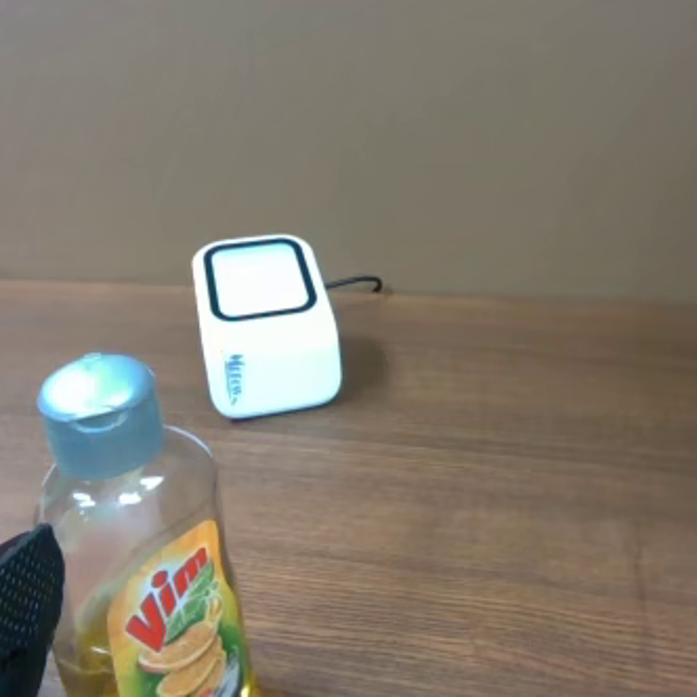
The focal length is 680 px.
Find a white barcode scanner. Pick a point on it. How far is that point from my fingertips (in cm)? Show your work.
Where the fingertips would meet: pixel (388, 567), depth ≈ 9.5 cm
White barcode scanner: pixel (263, 307), depth ≈ 46.5 cm
Ahead = object depth − fingertip depth = 46.5 − 9.5 = 37.0 cm
Right of the fingertips ≈ -8.6 cm
Down from the fingertips ≈ -4.2 cm
Total distance = √(ahead² + right² + down²) = √(37.0² + (-8.6)² + (-4.2)²) = 38.2 cm
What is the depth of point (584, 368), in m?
0.513
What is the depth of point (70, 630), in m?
0.210
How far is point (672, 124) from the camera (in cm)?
54.3
